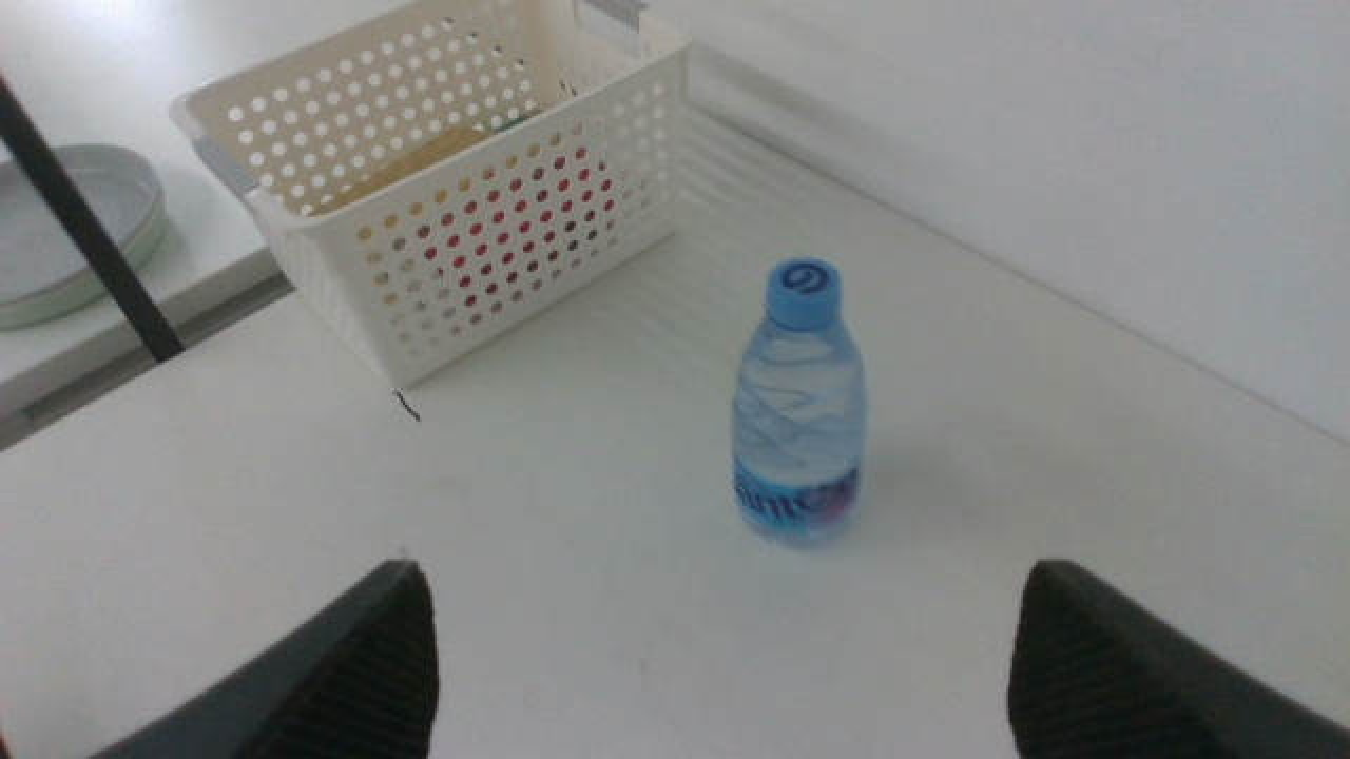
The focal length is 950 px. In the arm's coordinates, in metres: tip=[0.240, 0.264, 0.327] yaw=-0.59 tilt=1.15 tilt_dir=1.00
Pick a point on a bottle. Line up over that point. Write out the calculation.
Bottle: at (798, 410)
Going straight down, the gripper lands: below the picture
Error right in the picture ≈ 0.038 m
Error up in the picture ≈ 0.231 m
Picture right, in the arm's axes = (cos(yaw), sin(yaw)) = (cos(-0.59), sin(-0.59)) = (0.831, -0.556)
Picture up, in the arm's axes = (-sin(yaw), cos(yaw)) = (0.556, 0.831)
Move = error right × picture right + error up × picture up = 0.038 × (0.831, -0.556) + 0.231 × (0.556, 0.831) = (0.160, 0.171) m
Target = tip + move = (0.240, 0.264) + (0.160, 0.171) = (0.400, 0.435) m
Distance to move = √(0.160² + 0.171²) = 0.234 m
Lined up already (within 0.02 m)? 0.234 ≥ 0.02, so no
